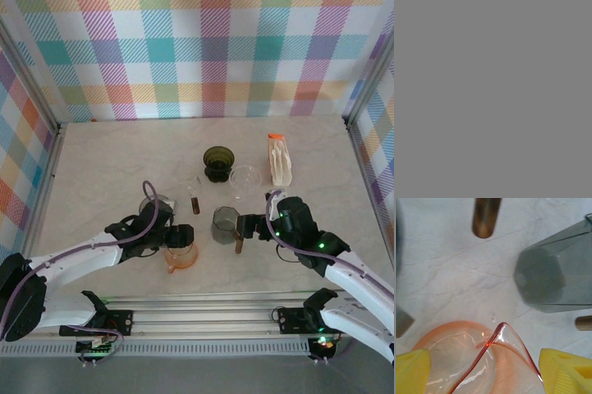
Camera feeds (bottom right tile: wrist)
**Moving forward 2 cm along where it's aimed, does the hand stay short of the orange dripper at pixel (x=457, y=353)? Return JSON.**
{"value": true}

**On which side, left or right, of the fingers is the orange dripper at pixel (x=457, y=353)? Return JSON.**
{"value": "left"}

